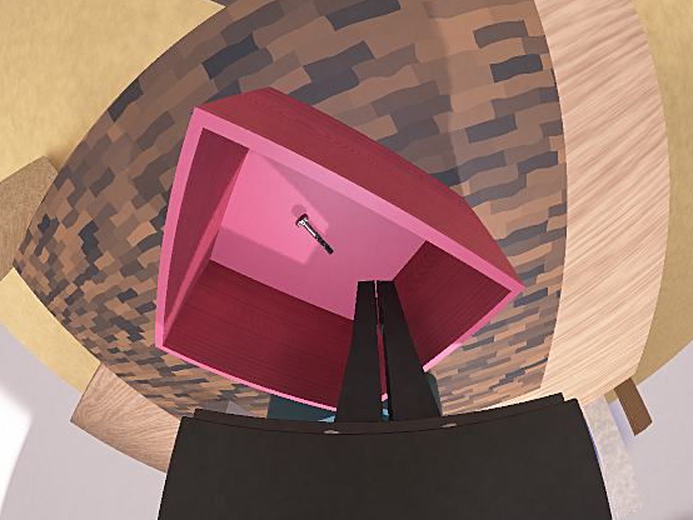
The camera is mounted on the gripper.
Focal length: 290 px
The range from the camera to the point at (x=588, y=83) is 9.3 cm.
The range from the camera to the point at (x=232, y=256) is 15.8 cm.
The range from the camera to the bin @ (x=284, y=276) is 16.6 cm.
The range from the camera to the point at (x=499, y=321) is 19.5 cm.
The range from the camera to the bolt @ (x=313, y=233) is 14.2 cm.
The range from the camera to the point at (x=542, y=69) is 9.4 cm.
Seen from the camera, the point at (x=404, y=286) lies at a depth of 15.0 cm.
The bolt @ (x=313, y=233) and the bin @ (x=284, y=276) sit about 3.8 cm from each other.
